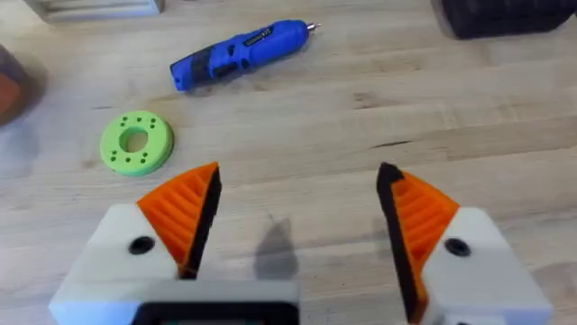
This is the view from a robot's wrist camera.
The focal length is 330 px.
Compute the depth of the blue screwdriver at (239, 54) in camera coordinates. Roughly is fine. Tell me briefly. That's 45 centimetres.
Depth order question: does pixel (242, 21) come after pixel (288, 236) going away from the camera? Reply YES or NO. YES.
please estimate depth for pixel (265, 69)
Roughly is fine. Tell me briefly. About 49 centimetres from the camera.
At what distance from the camera does pixel (223, 261) appear? Roughly is fine. Tell me briefly. I'd say 39 centimetres.
Work out how far pixel (288, 236) is from the blue screwdriver at (239, 54). Roughly is fine. Tell me briefly. Straight line: 25 centimetres.
Which is the more distant of pixel (497, 39) and pixel (547, 233)? Tell me briefly. Looks like pixel (497, 39).
what is distance of pixel (228, 122) to the camera
Roughly is fine. Tell me briefly. Roughly 46 centimetres.
